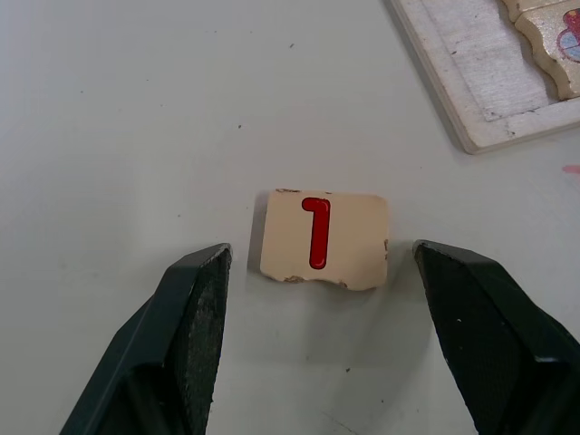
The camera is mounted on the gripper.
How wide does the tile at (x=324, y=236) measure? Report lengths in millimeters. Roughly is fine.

35

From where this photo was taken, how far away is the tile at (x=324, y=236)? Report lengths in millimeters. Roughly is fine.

103

